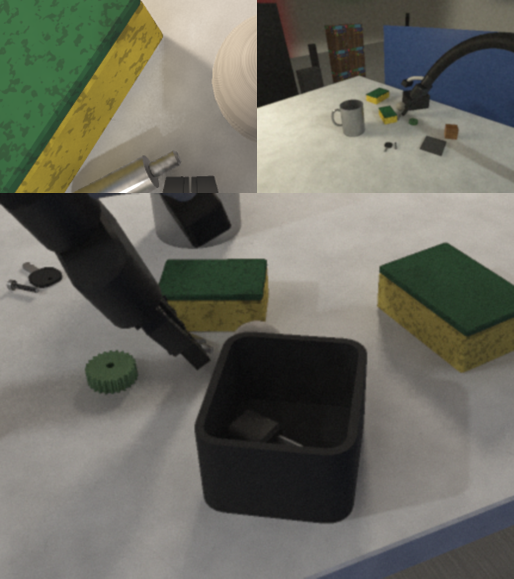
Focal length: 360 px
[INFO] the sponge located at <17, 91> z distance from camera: 11.7 centimeters
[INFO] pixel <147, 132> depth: 13.9 centimeters
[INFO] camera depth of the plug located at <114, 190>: 12.6 centimeters
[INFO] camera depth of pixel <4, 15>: 12.6 centimeters
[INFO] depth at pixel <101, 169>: 14.2 centimeters
